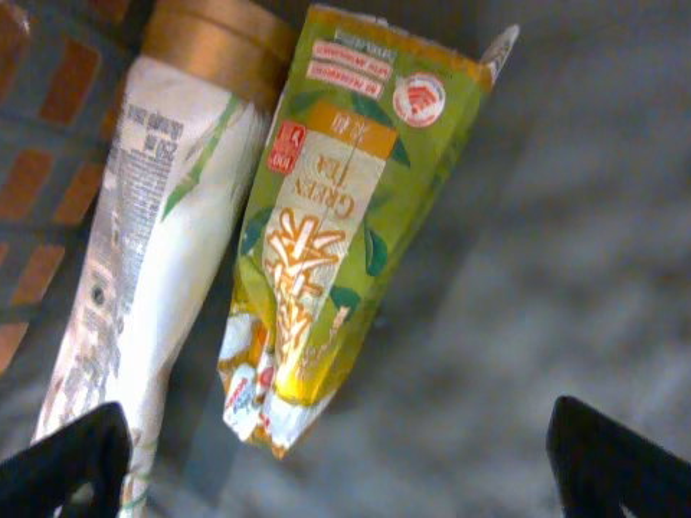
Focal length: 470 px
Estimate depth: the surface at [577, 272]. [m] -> 0.160 m
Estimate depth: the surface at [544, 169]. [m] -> 0.160 m
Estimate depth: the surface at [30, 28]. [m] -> 0.123 m
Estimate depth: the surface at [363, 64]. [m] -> 0.121 m
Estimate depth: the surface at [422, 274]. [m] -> 0.172 m
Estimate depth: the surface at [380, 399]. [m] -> 0.178 m
